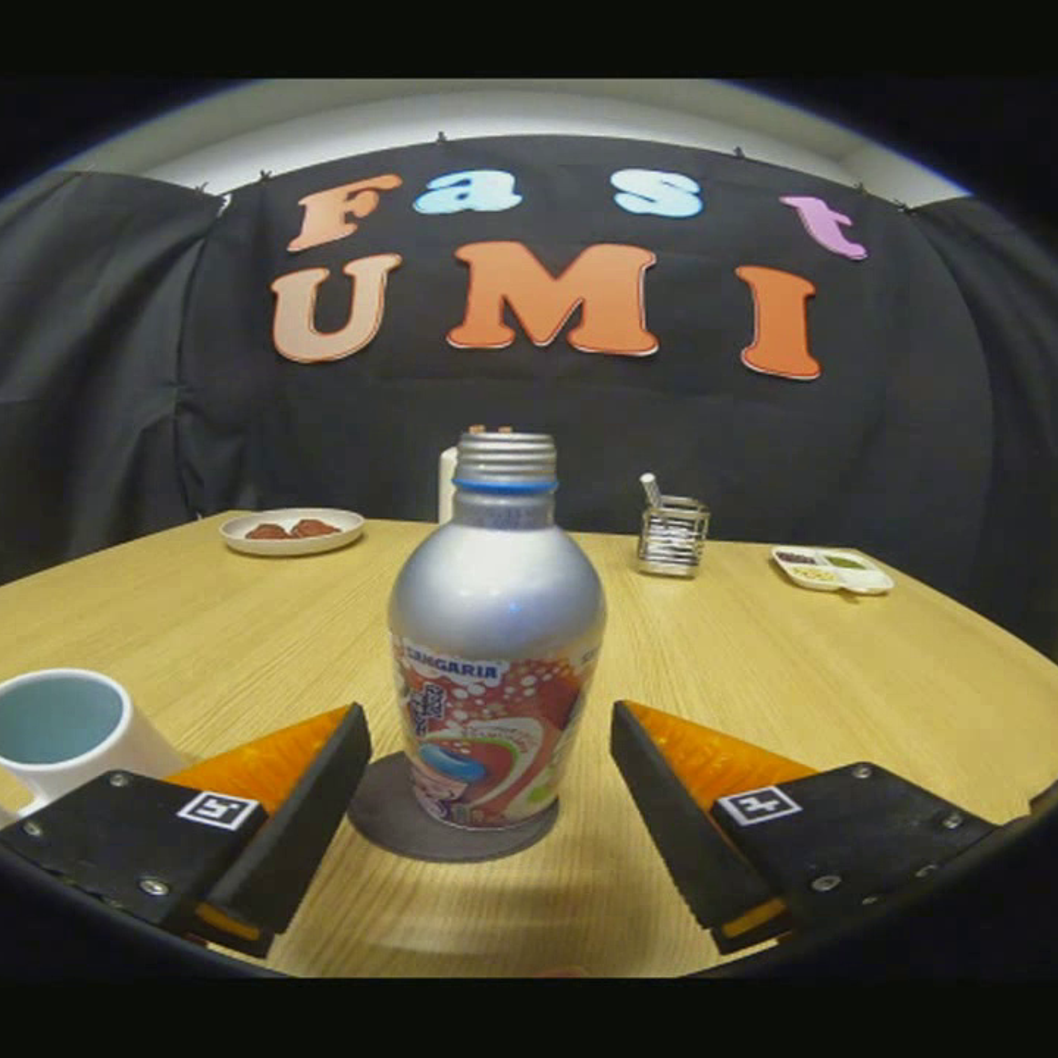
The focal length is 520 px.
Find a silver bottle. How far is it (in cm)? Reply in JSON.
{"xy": [495, 645], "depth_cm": 11.3}
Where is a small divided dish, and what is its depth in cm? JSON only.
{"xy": [830, 569], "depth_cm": 50.3}
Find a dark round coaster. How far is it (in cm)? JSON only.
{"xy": [403, 830], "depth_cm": 14.7}
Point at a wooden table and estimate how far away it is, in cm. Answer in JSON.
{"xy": [228, 631], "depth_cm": 33.5}
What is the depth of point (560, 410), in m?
0.783
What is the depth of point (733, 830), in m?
0.061
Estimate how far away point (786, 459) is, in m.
0.705
